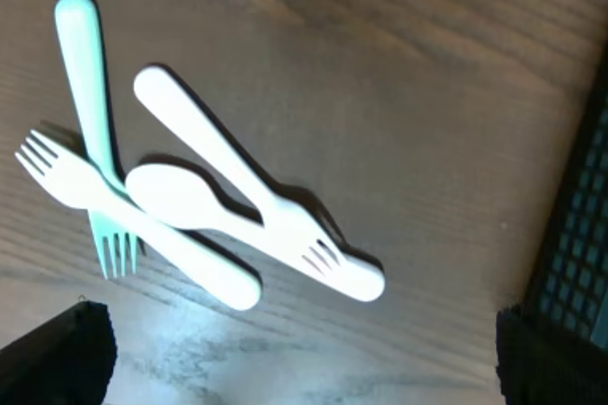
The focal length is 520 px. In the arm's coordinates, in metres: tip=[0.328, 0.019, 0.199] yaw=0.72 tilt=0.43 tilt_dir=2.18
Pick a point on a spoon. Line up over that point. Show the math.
Spoon: at (184, 204)
Spot straight below the gripper: (279, 197)
Error right in the image: about -0.054 m
Error up in the image: about -0.004 m
Image right, in the arm's axes = (cos(yaw), sin(yaw)) = (cos(0.72), sin(0.72)) = (0.752, 0.659)
Image up, in the arm's axes = (-sin(yaw), cos(yaw)) = (-0.659, 0.752)
Move = error right * image right + error up * image up = -0.054 * (0.752, 0.659) + (-0.004) * (-0.659, 0.752) = (-0.038, -0.039) m
Goal = tip + move = (0.328, 0.019) + (-0.038, -0.039) = (0.290, -0.020) m
Distance to move = sqrt((-0.038)^2 + (-0.039)^2) = 0.054 m
Lined up already (within 0.02 m)? 0.054 >= 0.02, so no
